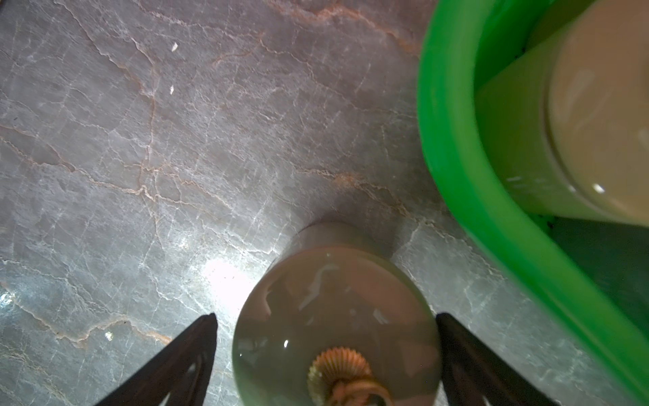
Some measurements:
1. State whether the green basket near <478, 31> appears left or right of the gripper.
right
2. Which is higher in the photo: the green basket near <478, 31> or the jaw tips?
the green basket near <478, 31>
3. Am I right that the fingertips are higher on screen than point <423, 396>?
yes
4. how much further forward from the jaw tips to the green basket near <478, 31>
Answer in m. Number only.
0.021
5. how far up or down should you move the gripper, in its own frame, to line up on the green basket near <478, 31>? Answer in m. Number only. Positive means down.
-0.099
